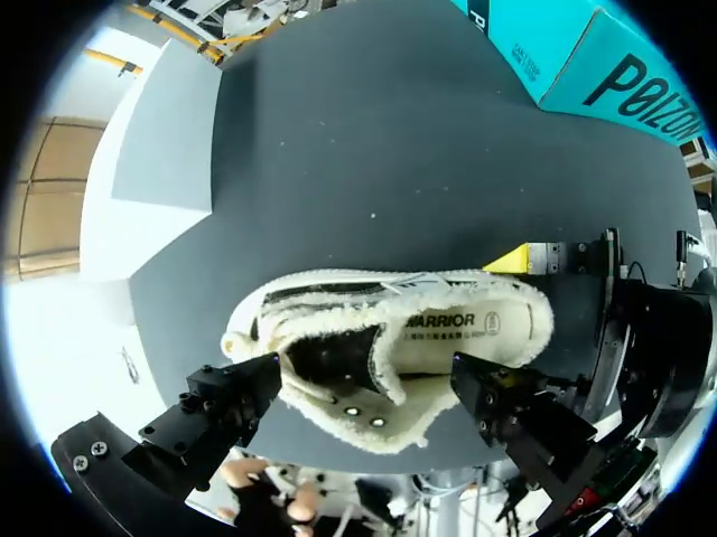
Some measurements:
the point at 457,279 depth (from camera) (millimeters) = 141
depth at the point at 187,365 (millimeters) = 280
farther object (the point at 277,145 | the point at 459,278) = point at 277,145
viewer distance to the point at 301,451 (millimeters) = 238
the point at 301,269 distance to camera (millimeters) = 212
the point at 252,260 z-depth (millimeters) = 225
